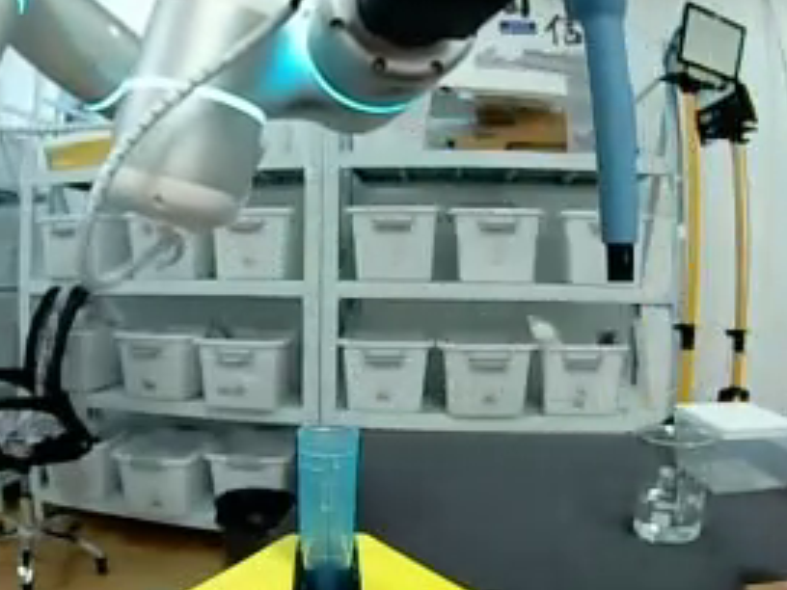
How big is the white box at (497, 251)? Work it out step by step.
Physical size ≈ 22.6 cm
Edges: (497, 209), (497, 281)
Size in the image = 281 - 209 = 72 px
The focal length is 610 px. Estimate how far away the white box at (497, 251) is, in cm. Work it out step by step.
Distance from the camera = focal length × physical size / size in the image = 610 × 22.6 / 72 = 191.5 cm
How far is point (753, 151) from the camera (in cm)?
208.9
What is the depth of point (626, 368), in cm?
216.7
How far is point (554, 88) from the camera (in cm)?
187.2
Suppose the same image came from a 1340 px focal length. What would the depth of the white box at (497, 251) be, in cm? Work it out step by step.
Distance from the camera = focal length × physical size / size in the image = 1340 × 22.6 / 72 = 420.6 cm
